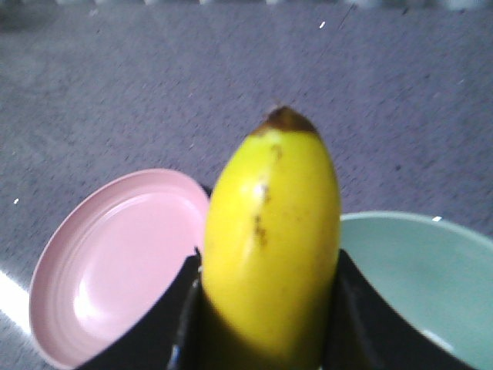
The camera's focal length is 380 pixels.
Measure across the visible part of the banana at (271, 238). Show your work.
True span: about 3.4 cm
Edges: (205, 235), (338, 243)
Apparent span = sqrt((338 - 205)^2 + (243 - 235)^2) = 133 px
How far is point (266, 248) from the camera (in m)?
0.088
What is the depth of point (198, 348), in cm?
6.9
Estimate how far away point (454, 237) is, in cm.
20.6
